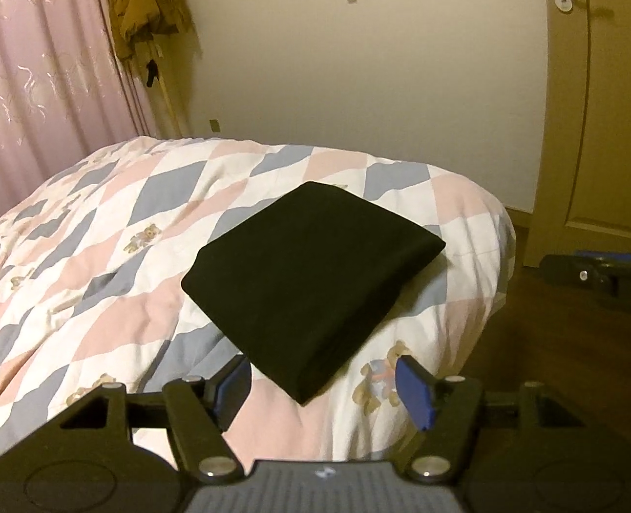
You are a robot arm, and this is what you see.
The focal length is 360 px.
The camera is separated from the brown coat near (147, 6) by 145 cm.
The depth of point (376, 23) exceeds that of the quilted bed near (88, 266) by 72 cm.
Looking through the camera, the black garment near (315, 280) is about 39 cm away.
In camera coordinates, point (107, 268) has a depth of 59 cm.
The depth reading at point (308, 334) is 33 cm.
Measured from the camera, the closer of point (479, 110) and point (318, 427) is point (318, 427).
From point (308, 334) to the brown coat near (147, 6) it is 201 cm.
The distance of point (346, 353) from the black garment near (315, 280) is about 9 cm.
